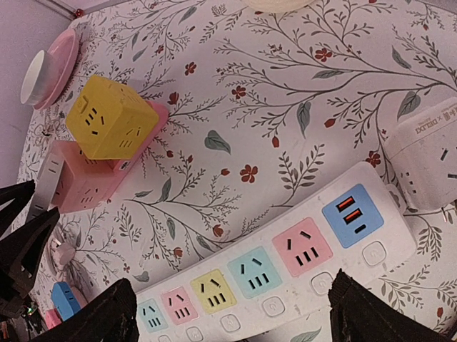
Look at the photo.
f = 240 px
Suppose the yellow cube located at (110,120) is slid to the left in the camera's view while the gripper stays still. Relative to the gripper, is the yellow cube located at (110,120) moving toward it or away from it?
away from it
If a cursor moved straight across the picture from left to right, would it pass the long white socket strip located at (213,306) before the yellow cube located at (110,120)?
no
